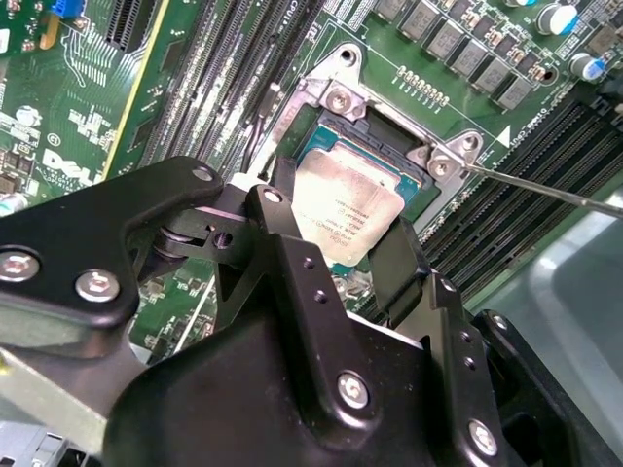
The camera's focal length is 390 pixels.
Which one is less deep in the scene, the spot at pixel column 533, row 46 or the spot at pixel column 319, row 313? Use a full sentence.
Between the spot at pixel column 533, row 46 and the spot at pixel column 319, row 313, the one closer to the camera is the spot at pixel column 319, row 313.
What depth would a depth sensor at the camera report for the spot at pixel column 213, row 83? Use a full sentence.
The spot at pixel column 213, row 83 appears at a camera distance of 137 millimetres.
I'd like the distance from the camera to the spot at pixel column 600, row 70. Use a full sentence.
The range from the camera to the spot at pixel column 600, row 70 is 124 millimetres.
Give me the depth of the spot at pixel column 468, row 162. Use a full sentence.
The spot at pixel column 468, row 162 has a depth from the camera of 145 millimetres.
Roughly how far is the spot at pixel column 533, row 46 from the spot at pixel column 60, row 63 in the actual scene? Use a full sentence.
The direct distance between the spot at pixel column 533, row 46 and the spot at pixel column 60, row 63 works out to 165 millimetres.
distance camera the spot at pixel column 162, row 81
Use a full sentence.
By my estimate, the spot at pixel column 162, row 81 is 125 millimetres from the camera.
